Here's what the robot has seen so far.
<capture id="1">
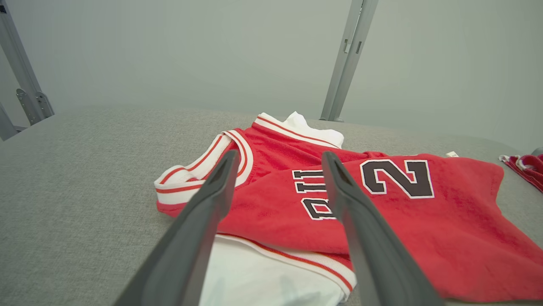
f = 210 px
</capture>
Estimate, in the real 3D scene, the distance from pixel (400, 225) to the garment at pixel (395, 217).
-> 0.4 in.
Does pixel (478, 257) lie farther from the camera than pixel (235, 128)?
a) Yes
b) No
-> b
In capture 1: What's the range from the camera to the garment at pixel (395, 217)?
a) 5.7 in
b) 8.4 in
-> b
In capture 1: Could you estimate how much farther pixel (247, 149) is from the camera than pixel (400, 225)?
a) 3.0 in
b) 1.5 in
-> a
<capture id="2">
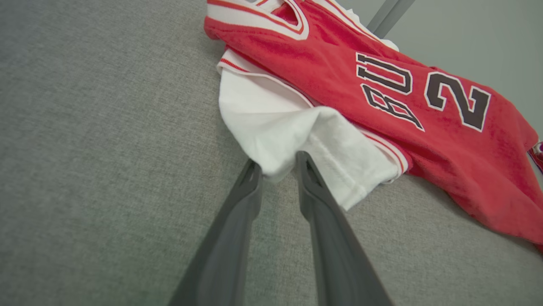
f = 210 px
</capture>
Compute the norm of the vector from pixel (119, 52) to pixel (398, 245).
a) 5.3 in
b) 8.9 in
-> b
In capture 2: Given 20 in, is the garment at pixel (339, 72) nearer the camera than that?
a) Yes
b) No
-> a
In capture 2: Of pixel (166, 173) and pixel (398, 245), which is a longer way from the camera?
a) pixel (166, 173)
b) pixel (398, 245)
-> b
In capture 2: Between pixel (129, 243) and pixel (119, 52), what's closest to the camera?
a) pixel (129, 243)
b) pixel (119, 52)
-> a
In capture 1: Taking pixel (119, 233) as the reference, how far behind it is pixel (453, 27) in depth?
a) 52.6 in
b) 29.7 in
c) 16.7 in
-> c
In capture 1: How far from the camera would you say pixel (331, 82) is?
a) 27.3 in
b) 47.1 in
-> a
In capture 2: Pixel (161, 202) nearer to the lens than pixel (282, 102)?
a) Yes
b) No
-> a
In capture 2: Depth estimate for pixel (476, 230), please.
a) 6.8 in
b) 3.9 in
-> a
